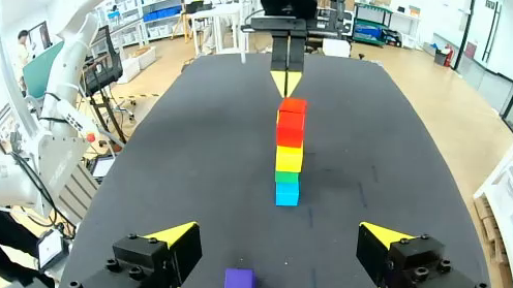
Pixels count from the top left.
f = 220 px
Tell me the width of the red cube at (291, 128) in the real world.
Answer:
0.030 m
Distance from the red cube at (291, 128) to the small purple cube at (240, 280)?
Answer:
0.176 m
